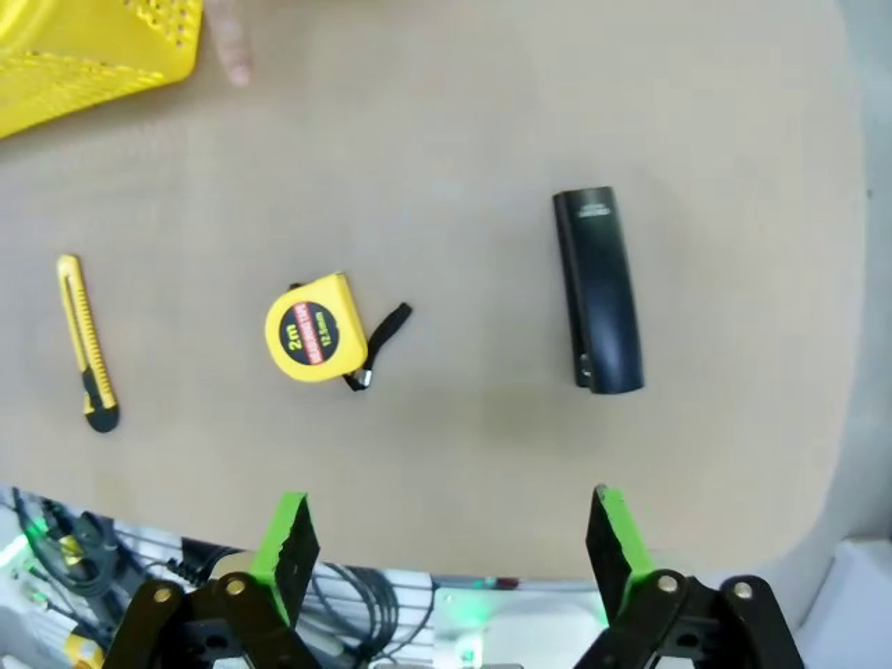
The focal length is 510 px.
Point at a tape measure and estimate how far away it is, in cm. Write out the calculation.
Pixel: (317, 342)
Opposite edges: (273, 305), (376, 353)
Span in pixels = √((376 - 273)² + (353 - 305)²) = 114 px
Real span ≈ 7.1 cm
Depth = focal length · real span / span in pixels = 510 · 7.1 / 114 = 31.8 cm
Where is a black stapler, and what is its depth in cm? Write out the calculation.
Pixel: (605, 340)
Opposite edges: (586, 190), (611, 393)
Span in pixels = √((611 - 586)² + (393 - 190)²) = 205 px
Real span ≈ 11.0 cm
Depth = focal length · real span / span in pixels = 510 · 11.0 / 205 = 27.4 cm
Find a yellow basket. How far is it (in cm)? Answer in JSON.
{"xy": [73, 55], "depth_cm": 17.3}
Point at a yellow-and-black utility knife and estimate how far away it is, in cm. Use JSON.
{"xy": [101, 404], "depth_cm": 33.1}
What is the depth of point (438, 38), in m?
0.279
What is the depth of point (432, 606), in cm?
51.7
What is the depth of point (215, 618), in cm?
8.3
